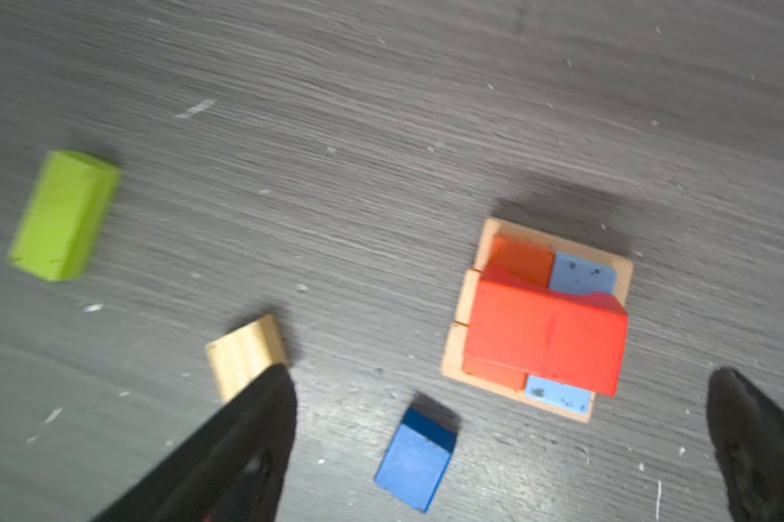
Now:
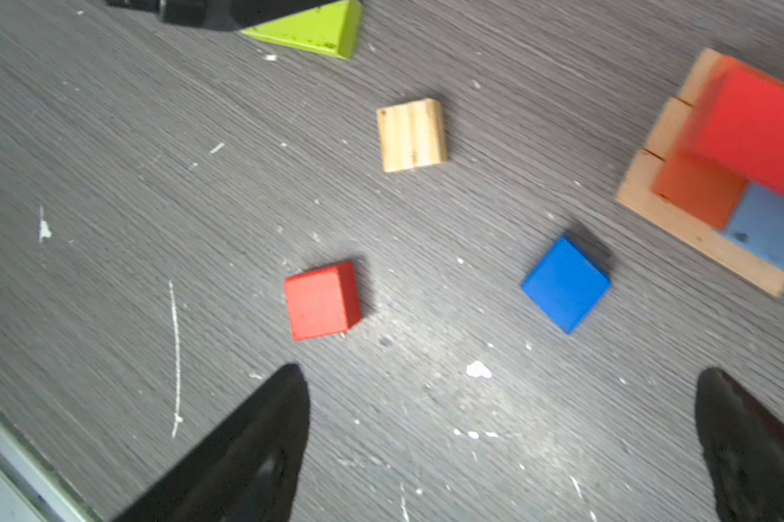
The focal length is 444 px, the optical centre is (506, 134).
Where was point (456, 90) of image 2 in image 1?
[285, 297]
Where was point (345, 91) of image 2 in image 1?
[177, 324]
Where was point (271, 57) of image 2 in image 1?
[94, 307]
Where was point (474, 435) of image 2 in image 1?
out of view
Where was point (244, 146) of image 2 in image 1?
[82, 406]
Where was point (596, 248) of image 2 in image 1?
[441, 414]
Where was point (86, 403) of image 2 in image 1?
out of view
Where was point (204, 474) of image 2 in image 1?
on the gripper
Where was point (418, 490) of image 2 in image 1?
out of view
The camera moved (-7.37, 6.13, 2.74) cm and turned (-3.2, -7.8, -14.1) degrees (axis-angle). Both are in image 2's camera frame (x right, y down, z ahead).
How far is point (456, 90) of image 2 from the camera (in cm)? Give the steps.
In image 1: (285, 297)
Lens distortion: small, but non-square pixels can throw off triangulation
Depth ≈ 22.6 cm
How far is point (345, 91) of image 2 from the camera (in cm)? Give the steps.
In image 1: (177, 324)
Lens distortion: small, but non-square pixels can throw off triangulation
Depth ≈ 23.9 cm
